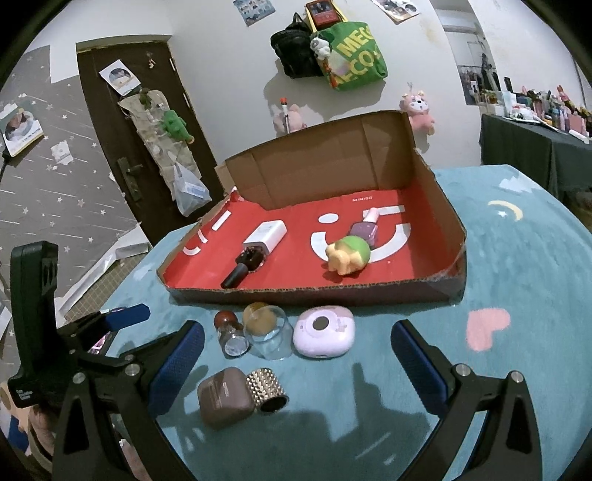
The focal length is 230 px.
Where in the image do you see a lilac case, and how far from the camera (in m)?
[323, 330], 0.167 m

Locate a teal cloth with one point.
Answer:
[517, 277]

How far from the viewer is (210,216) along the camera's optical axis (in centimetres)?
38.1

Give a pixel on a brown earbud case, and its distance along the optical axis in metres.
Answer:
(225,399), 0.145 metres

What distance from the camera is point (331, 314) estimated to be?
0.177 metres

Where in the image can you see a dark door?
(111, 121)

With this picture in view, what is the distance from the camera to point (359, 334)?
0.585 feet

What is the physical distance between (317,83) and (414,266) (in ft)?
4.191

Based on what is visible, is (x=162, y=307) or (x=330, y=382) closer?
(x=330, y=382)

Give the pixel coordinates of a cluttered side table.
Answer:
(537,111)

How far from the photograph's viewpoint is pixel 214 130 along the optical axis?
4.462 feet

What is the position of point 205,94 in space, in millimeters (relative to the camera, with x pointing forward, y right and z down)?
(1182, -630, -1125)

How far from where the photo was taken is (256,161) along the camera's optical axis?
15.90 inches

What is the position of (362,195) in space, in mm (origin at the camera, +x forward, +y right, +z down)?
(374, 115, -107)

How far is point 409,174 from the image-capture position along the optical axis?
1.085ft

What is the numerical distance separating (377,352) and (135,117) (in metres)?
1.452

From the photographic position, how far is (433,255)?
0.198 metres

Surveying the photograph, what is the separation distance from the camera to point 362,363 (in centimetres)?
15.5

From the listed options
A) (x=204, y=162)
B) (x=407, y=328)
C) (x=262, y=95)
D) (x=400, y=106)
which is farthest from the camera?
(x=204, y=162)

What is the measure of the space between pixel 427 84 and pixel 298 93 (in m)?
0.752

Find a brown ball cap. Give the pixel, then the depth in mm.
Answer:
(229, 329), 199 mm

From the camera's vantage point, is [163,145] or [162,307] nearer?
[162,307]

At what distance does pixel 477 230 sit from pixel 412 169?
161 mm
